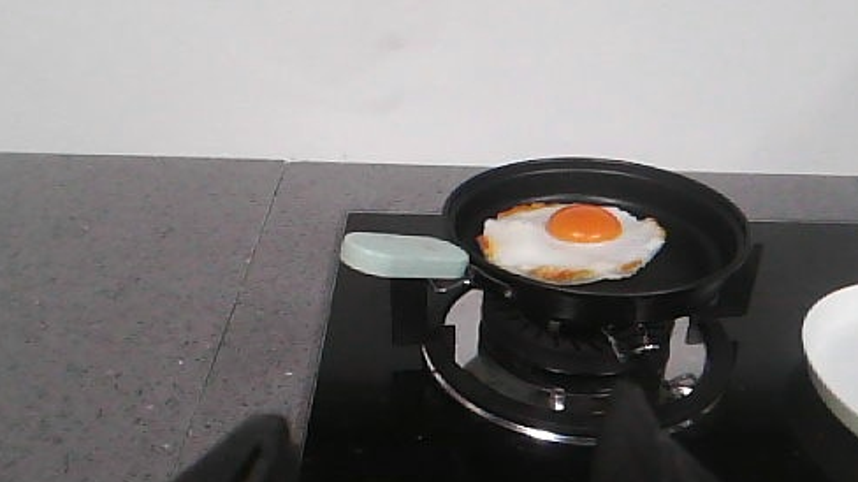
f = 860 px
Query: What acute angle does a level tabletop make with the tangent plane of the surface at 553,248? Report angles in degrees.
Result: 5°.
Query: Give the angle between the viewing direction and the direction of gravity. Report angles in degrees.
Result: 61°.
